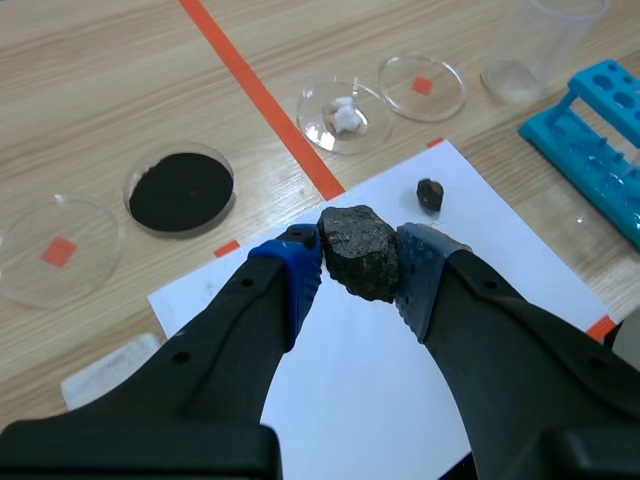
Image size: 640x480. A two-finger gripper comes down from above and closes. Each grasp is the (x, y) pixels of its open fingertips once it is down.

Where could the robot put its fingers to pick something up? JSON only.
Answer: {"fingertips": [[402, 186], [453, 212]]}

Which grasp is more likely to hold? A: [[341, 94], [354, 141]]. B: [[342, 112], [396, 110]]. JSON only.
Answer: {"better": "A", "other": "finger_hits_object"}

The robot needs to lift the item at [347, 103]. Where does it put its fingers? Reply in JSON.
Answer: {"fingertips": [[335, 86], [355, 152]]}

